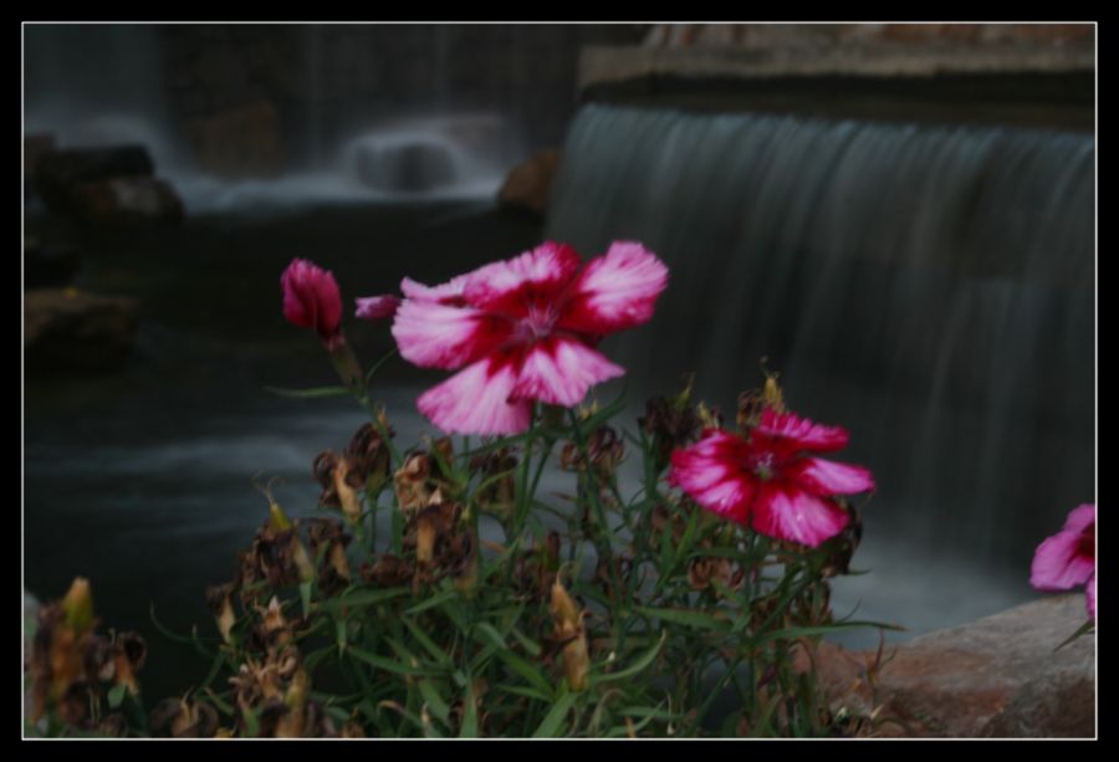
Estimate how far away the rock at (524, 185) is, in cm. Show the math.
Endpoints: (552, 148), (534, 214)
Physical size: about 11.2 cm
Size in pixels = sqrt((552 - 534)^2 + (214 - 148)^2) = 68 px
Focal length: about 2830 px
Distance = focal length * physical size / size in pixels = 2830 * 11.2 / 68 = 466.1 cm
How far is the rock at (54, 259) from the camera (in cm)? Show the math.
Endpoints: (23, 262), (79, 262)
Physical size: about 7.8 cm
Size in pixels = 79 - 23 = 56 px
Distance = focal length * physical size / size in pixels = 2830 * 7.8 / 56 = 394.2 cm
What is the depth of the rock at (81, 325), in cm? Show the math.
Endpoints: (23, 324), (138, 324)
Physical size: about 13.2 cm
Size in pixels = 138 - 23 = 115 px
Distance = focal length * physical size / size in pixels = 2830 * 13.2 / 115 = 324.8 cm
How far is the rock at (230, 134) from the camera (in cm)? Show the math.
Endpoints: (191, 139), (280, 139)
Physical size: about 19.3 cm
Size in pixels = 280 - 191 = 89 px
Distance = focal length * physical size / size in pixels = 2830 * 19.3 / 89 = 613.7 cm
